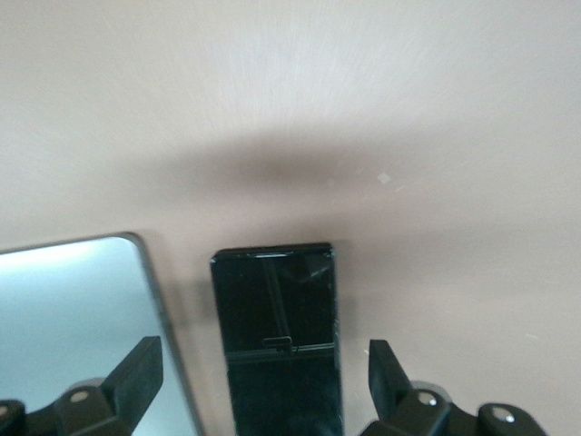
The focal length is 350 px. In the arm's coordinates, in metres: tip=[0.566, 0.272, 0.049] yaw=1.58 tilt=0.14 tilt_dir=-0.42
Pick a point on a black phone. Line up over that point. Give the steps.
Black phone: at (275, 294)
Spot straight below the gripper: (276, 311)
Gap right in the image ≈ 0.000 m
Gap up in the image ≈ 0.010 m
Image right, in the arm's axes = (cos(yaw), sin(yaw)) = (cos(1.58), sin(1.58)) = (-0.009, 1.000)
Image up, in the arm's axes = (-sin(yaw), cos(yaw)) = (-1.000, -0.009)
Move = gap right * image right + gap up * image up = 0.000 * (-0.009, 1.000) + 0.010 * (-1.000, -0.009) = (-0.010, 0.000) m
Target = tip + move = (0.566, 0.272) + (-0.010, 0.000) = (0.556, 0.272) m
Length of the move = sqrt((-0.010)^2 + 0.000^2) = 0.010 m
Lined up to begin with (within 0.02 m)? 0.010 < 0.02, so yes
